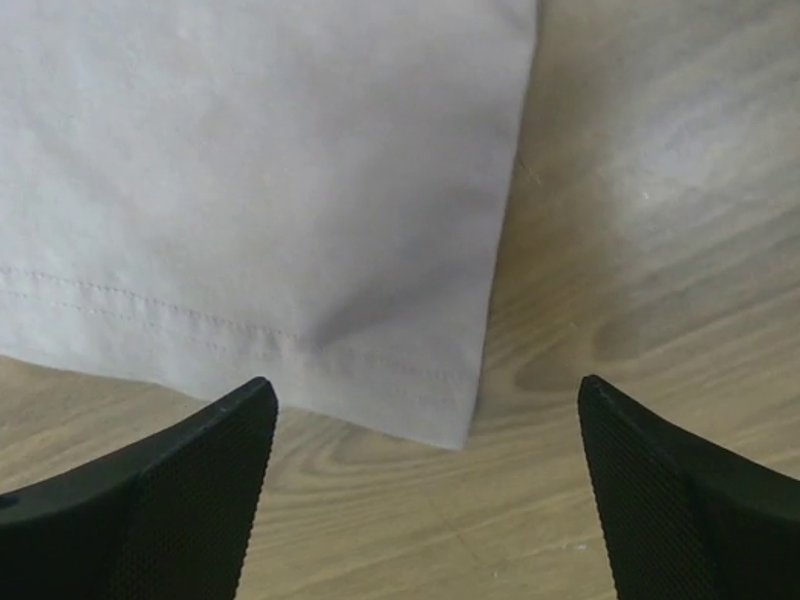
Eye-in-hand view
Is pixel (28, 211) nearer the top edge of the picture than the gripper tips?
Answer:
Yes.
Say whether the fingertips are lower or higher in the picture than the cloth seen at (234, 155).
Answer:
In the picture, the fingertips appear lower than the cloth seen at (234, 155).
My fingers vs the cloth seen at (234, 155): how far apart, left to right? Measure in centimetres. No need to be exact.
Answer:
About 4 cm to the left, I think.
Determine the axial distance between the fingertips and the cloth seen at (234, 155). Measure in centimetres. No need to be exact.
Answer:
That'd be 4 cm.
